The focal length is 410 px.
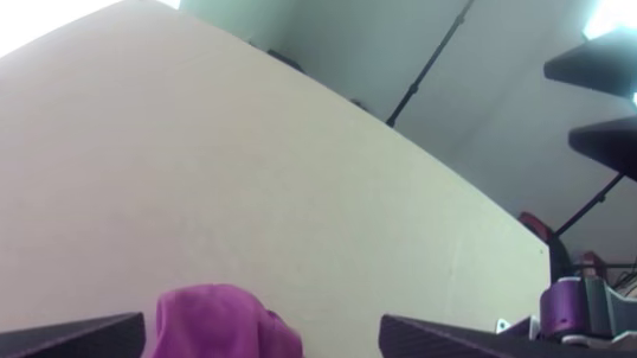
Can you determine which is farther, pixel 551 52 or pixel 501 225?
pixel 551 52

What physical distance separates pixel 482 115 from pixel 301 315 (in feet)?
5.14

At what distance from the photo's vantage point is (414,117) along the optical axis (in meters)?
1.79

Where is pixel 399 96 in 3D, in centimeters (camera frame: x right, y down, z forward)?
(36.8, -37.1, 179.3)

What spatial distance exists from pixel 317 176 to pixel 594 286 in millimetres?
304

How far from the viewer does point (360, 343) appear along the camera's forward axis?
32.4 cm

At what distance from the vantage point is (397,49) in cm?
167.2

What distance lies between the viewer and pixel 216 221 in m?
0.34

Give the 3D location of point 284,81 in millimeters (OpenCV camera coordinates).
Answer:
(-43, -131, 534)

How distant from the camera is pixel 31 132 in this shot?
316 mm

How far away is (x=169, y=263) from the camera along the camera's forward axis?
0.30m

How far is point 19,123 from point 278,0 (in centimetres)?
134.9

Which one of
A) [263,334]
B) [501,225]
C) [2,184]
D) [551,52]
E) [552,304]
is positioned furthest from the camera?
[551,52]

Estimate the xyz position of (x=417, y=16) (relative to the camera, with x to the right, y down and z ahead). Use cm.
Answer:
(41.7, -66.8, 155.3)

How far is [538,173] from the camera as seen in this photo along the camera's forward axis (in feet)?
5.48

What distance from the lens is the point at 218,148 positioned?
1.317 feet

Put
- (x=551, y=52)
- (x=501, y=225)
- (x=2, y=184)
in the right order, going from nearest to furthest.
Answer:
(x=2, y=184) → (x=501, y=225) → (x=551, y=52)

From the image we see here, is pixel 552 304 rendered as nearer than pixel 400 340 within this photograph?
No

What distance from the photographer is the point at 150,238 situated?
30.4cm

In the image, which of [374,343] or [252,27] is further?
[252,27]

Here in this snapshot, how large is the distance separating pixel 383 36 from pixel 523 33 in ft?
1.96

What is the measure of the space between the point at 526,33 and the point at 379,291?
1443 mm

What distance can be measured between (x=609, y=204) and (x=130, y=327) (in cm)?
194.5
